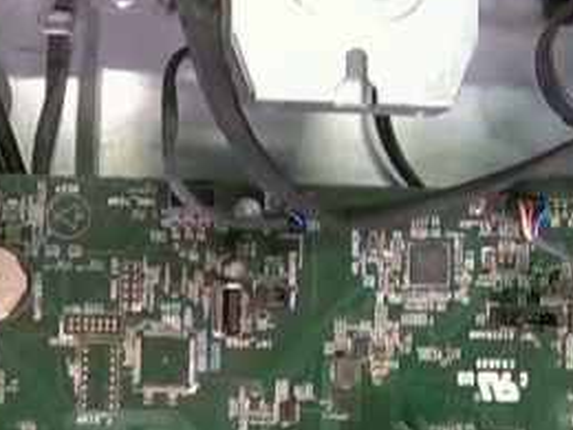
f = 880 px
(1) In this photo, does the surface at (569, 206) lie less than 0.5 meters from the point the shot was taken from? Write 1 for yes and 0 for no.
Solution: 1
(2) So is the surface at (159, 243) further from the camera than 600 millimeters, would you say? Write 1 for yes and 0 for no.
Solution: 0
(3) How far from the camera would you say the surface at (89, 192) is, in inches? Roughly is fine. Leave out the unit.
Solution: 10
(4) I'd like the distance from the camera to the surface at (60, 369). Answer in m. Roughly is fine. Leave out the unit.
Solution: 0.24
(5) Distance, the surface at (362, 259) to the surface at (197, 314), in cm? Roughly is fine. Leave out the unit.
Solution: 5
